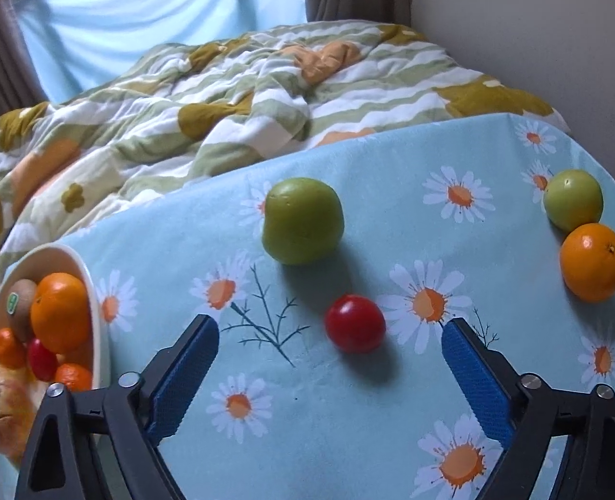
What's the z-distance of the green apple seen at (x=303, y=221) from the camera? No need to be exact. Answer in a sentence.

In this image, the depth of the green apple seen at (x=303, y=221) is roughly 161mm.

What's the z-distance of the small red fruit seen at (x=354, y=323) from the camera? No need to be exact. Answer in a sentence.

In this image, the depth of the small red fruit seen at (x=354, y=323) is roughly 148mm.

What's the z-distance of the point at (x=346, y=115) from the camera? No need to be exact. Answer in a sentence.

In this image, the depth of the point at (x=346, y=115) is roughly 560mm.

What's the z-distance of the cream bowl seen at (x=93, y=299) from the camera? No need to be exact. Answer in a sentence.

In this image, the depth of the cream bowl seen at (x=93, y=299) is roughly 154mm.

What's the z-distance of the daisy tablecloth seen at (x=334, y=425) from the camera? No need to be exact. Answer in a sentence.

In this image, the depth of the daisy tablecloth seen at (x=334, y=425) is roughly 142mm.

What's the z-distance of the point at (x=134, y=136) from the camera? No need to be exact. Answer in a sentence.

In this image, the depth of the point at (x=134, y=136) is roughly 555mm.

